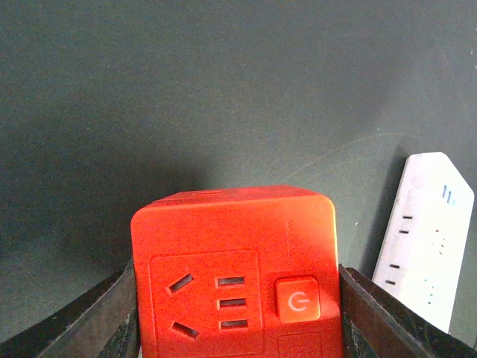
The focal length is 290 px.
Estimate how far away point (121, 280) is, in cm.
7.9
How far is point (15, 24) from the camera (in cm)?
11.2
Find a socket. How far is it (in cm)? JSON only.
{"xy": [419, 261], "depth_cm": 22.0}
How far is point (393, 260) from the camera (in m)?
0.227
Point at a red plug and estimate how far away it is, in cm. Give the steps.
Position in the image: (237, 277)
Edges: (137, 282), (337, 269)
Size in pixels = sqrt((337 - 137)^2 + (282 - 269)^2) = 200 px
Real size ≈ 5.7 cm
Depth = focal length * real size / size in pixels = 290 * 5.7 / 200 = 8.3 cm
